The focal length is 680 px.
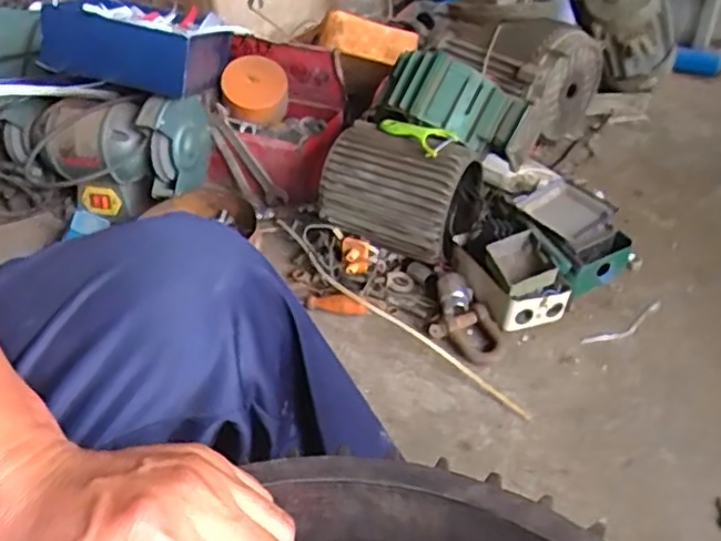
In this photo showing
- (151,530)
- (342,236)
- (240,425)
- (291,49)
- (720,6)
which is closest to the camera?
(151,530)

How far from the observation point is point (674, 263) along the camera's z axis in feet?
3.421

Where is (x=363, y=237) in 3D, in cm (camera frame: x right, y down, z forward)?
(0.4, -5.0, 104.3)

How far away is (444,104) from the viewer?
1.005 m

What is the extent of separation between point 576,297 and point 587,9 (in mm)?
582

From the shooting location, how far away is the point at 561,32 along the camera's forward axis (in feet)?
3.784

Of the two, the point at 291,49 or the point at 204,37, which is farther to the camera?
the point at 291,49

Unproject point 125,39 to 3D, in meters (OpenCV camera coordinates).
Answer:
(-0.370, -0.365, 1.071)

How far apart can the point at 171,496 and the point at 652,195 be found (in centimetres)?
111.1

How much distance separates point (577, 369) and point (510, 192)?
0.370 meters

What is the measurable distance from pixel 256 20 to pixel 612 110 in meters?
0.721

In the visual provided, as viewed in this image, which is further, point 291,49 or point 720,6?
point 720,6

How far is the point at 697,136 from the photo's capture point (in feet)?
4.171

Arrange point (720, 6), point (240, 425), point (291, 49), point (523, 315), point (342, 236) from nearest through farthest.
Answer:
point (240, 425), point (523, 315), point (342, 236), point (291, 49), point (720, 6)

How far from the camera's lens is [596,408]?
0.850 m

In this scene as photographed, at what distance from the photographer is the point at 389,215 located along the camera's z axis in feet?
3.281

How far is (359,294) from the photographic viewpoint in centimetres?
103.3

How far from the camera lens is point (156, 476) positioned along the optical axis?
0.257 m

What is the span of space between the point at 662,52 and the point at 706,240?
343 millimetres

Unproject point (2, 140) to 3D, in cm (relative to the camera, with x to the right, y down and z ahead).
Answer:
(-62.6, -22.8, 118.8)

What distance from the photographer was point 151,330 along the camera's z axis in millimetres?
348

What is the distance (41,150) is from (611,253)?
0.935 meters
